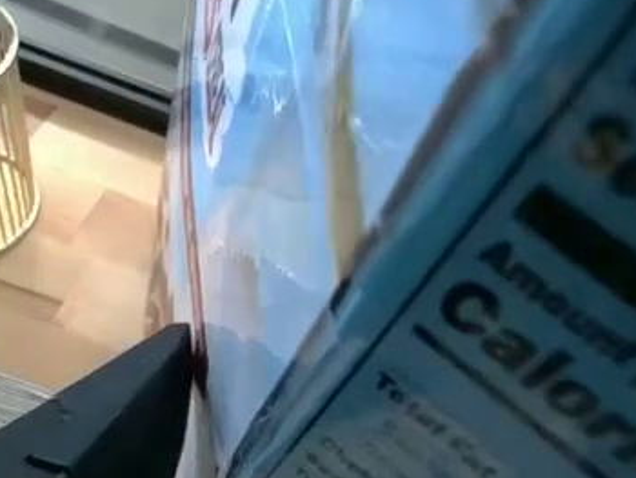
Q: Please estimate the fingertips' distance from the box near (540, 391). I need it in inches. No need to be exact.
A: 2
